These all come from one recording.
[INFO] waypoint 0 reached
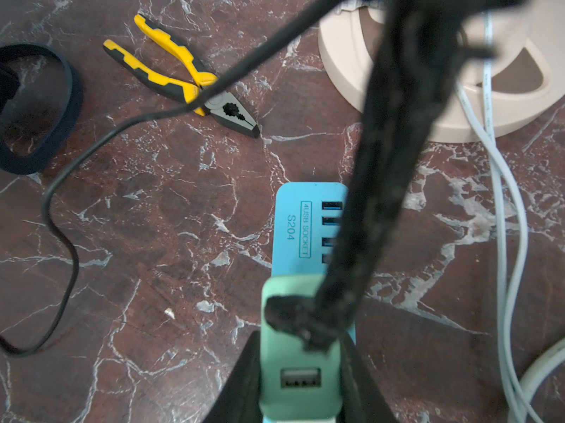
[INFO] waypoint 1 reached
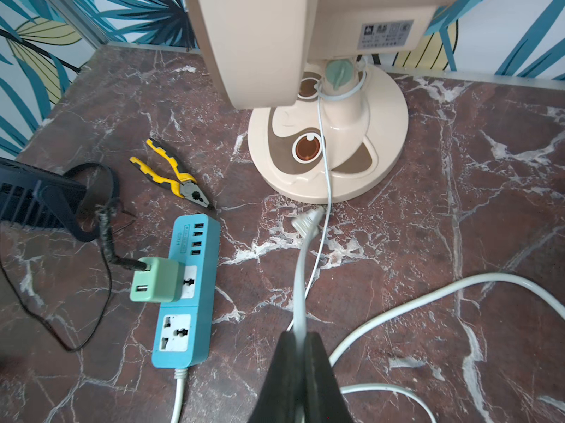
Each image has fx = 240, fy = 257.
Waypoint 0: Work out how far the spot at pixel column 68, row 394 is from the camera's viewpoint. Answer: 17.1 centimetres or so.
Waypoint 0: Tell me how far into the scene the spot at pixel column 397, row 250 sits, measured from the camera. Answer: The camera is 16.5 centimetres from the spot at pixel column 397, row 250.
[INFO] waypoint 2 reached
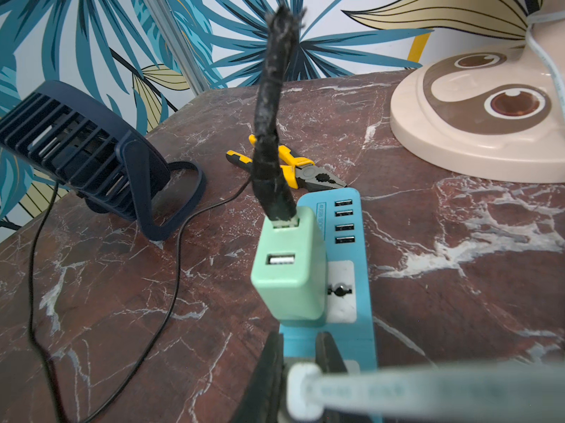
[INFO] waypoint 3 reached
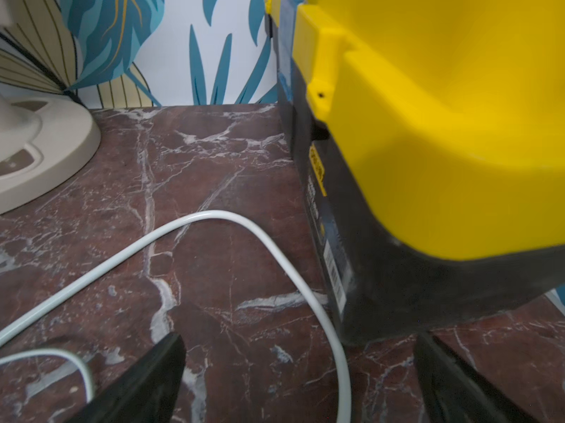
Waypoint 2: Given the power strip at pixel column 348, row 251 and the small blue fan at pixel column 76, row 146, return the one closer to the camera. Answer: The power strip is nearer the lens.
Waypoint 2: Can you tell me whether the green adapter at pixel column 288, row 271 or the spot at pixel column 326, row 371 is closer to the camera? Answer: That would be the spot at pixel column 326, row 371.
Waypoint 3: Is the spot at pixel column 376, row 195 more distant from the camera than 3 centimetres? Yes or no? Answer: Yes
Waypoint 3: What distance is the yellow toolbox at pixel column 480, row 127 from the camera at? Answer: 4.2 centimetres.
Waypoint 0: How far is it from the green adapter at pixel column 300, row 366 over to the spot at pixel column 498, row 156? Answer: My estimate is 17.4 centimetres.
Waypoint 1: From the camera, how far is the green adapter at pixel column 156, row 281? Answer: Around 24.7 centimetres.
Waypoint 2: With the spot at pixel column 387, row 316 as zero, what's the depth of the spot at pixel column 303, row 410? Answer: Just about -8.1 centimetres.
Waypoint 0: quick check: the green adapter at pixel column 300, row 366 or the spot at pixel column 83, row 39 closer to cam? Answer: It's the green adapter at pixel column 300, row 366.
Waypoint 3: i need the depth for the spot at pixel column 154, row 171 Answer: It's 28.2 centimetres away.
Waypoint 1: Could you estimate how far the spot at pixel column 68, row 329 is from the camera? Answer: I'd estimate 34.5 centimetres.
